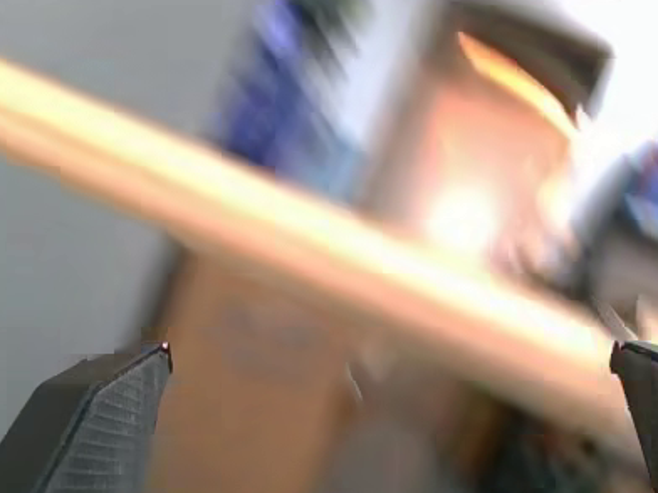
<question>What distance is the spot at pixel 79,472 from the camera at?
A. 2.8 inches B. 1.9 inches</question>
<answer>A</answer>
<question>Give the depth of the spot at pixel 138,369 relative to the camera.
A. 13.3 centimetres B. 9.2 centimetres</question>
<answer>B</answer>
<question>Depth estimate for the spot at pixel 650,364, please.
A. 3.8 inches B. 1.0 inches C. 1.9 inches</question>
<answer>A</answer>
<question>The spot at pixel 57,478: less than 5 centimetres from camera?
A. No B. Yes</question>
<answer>A</answer>
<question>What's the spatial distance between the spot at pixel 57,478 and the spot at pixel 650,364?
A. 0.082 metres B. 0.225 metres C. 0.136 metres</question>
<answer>A</answer>
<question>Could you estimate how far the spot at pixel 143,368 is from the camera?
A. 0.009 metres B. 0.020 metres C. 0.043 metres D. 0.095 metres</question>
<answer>D</answer>
